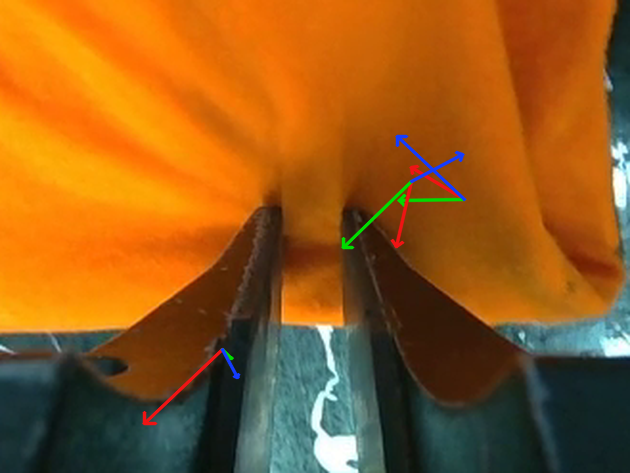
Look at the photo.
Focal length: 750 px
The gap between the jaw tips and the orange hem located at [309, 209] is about 8 millimeters.
